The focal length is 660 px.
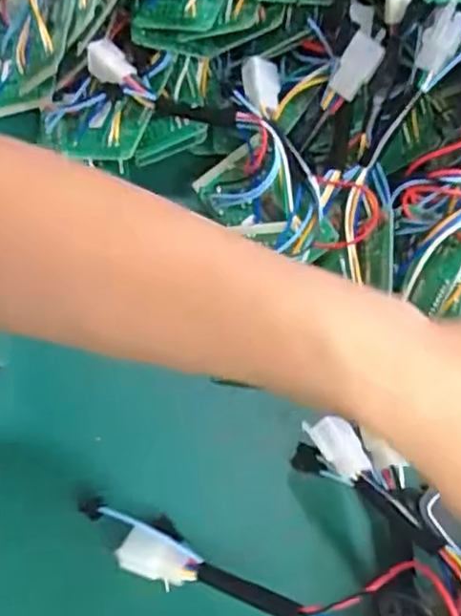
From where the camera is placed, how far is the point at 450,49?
1.184 feet

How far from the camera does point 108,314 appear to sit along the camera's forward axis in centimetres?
23.4

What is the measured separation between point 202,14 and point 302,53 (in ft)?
0.196

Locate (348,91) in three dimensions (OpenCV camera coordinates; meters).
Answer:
(0.065, -0.114, 0.377)

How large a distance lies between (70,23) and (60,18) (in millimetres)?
14

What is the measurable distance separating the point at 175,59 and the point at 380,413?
0.980ft

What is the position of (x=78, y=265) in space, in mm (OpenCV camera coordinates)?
(-51, -12, 229)

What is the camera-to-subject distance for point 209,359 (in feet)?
0.743

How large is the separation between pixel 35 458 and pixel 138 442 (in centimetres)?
5.3

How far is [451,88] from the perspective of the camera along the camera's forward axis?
408 mm

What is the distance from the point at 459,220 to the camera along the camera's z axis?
12.90 inches

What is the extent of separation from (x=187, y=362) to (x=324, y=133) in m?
0.203

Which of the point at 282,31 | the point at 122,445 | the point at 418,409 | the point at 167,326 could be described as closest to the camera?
the point at 418,409

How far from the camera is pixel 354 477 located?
29.6 centimetres

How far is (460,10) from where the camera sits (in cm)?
35.7

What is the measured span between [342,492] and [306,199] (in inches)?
6.22

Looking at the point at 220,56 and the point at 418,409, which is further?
the point at 220,56

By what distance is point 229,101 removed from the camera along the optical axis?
0.393 metres

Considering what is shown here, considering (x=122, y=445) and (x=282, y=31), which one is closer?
(x=122, y=445)

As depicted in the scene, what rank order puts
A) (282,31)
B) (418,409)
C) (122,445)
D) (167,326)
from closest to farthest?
(418,409) < (167,326) < (122,445) < (282,31)

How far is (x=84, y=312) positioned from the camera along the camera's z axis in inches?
9.33

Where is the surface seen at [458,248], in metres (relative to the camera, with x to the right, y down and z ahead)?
(0.114, -0.027, 0.330)
